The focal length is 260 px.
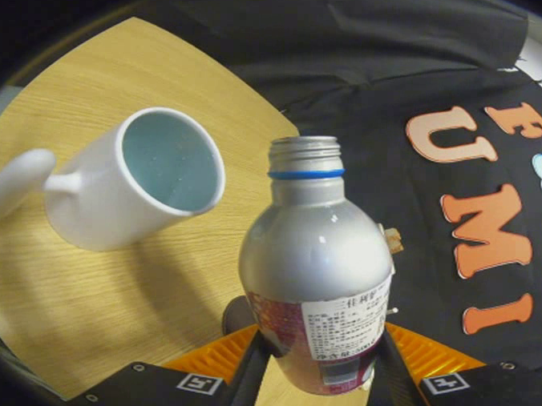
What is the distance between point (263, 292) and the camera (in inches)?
3.80

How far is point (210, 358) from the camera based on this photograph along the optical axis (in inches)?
3.79

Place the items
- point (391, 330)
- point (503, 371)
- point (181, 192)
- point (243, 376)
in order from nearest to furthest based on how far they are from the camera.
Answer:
1. point (503, 371)
2. point (243, 376)
3. point (391, 330)
4. point (181, 192)

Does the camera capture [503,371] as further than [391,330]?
No

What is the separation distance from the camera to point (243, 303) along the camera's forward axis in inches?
12.14

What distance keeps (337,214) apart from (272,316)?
0.186 ft

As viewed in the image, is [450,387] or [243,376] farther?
[243,376]

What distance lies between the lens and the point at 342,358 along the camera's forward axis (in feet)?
0.324

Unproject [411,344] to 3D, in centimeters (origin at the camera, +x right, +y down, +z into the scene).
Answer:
(6.6, 7.9, 9.4)

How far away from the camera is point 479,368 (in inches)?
1.98

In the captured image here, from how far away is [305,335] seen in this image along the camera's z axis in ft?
0.312

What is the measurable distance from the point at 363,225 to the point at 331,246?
0.062 feet

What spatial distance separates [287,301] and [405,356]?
0.064 m

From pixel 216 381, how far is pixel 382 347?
0.297ft

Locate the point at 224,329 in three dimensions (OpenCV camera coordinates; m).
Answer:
(-0.059, 0.159, 0.254)

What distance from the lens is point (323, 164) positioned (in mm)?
95

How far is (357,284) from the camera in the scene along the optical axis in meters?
0.087
